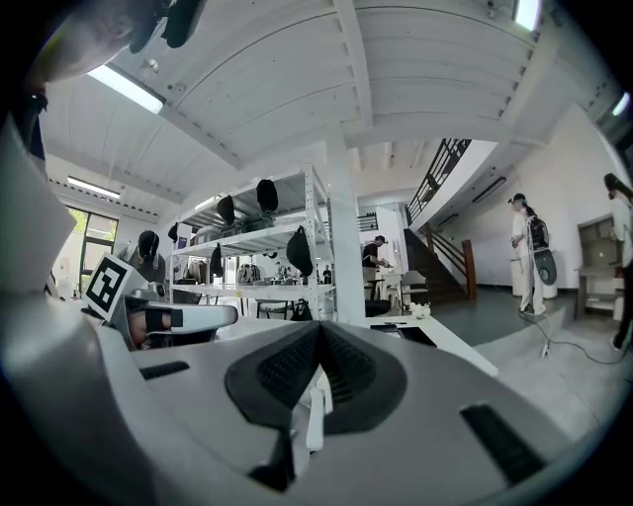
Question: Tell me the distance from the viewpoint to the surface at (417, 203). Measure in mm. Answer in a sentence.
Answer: In camera coordinates, the surface at (417, 203) has a depth of 5118mm.

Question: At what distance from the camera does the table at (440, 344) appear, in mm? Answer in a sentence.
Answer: Seen from the camera, the table at (440, 344) lies at a depth of 493mm.

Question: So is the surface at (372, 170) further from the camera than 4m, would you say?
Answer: yes

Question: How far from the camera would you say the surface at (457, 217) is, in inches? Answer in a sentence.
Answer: The depth of the surface at (457, 217) is 141.3in.

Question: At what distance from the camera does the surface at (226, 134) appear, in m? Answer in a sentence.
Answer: The z-distance from the camera to the surface at (226, 134) is 1.442m.

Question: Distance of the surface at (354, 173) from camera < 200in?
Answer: no

